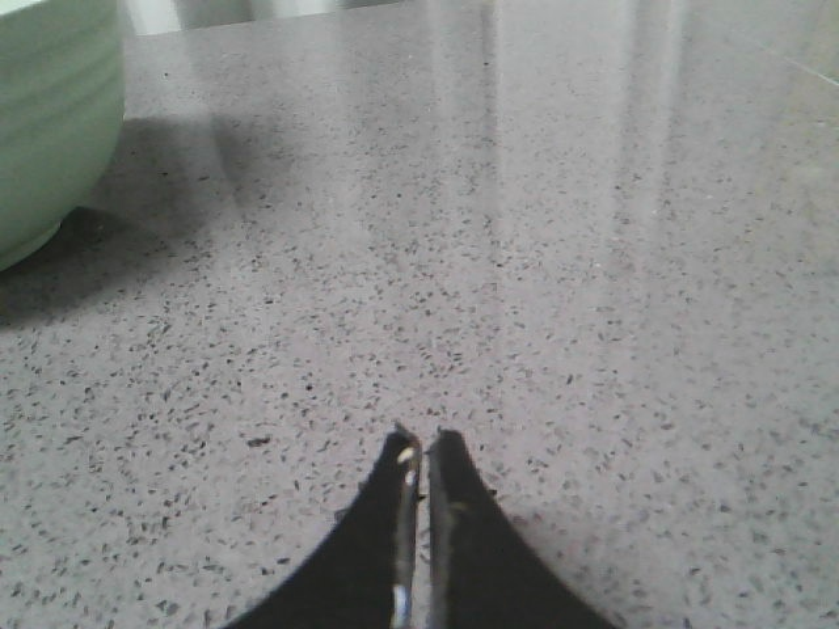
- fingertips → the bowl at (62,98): 0.183 m.
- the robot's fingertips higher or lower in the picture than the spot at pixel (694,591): Higher.
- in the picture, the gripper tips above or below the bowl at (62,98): Below.
